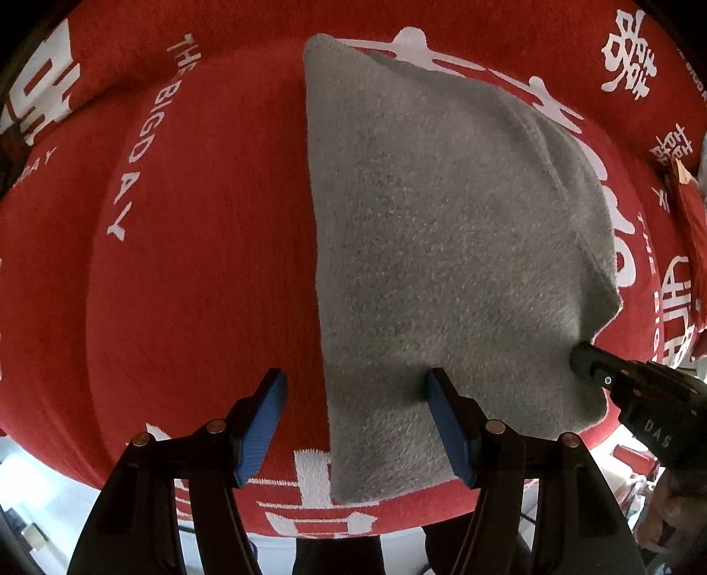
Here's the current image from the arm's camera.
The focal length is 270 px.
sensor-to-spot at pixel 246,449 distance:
7.0 cm
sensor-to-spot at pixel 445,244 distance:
12.0 cm
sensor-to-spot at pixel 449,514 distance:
16.0 cm
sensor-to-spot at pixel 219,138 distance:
16.5 cm
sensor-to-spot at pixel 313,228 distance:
15.6 cm
